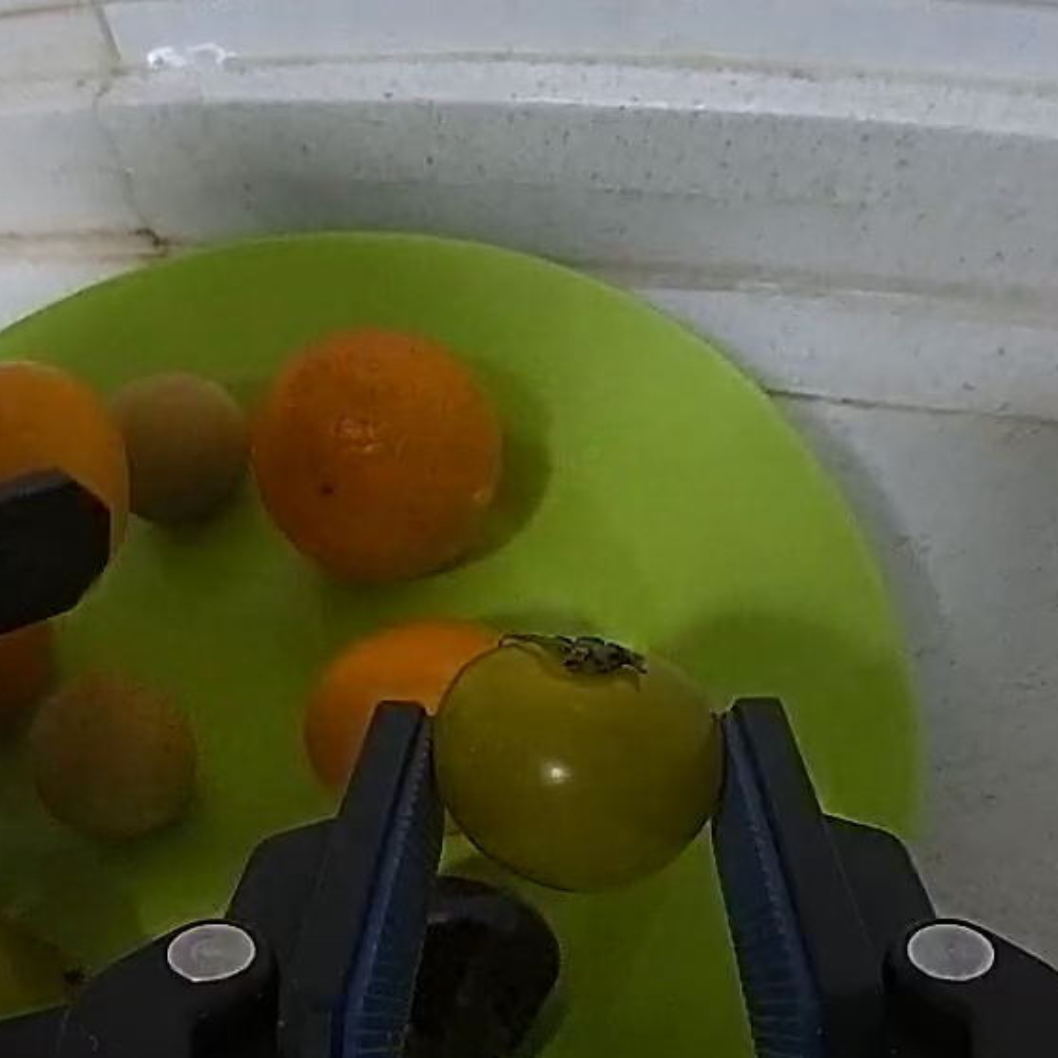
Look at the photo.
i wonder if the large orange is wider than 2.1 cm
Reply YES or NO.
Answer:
YES.
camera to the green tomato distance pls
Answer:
10.6 cm.
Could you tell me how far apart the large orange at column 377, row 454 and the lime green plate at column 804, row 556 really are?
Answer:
6.6 cm.
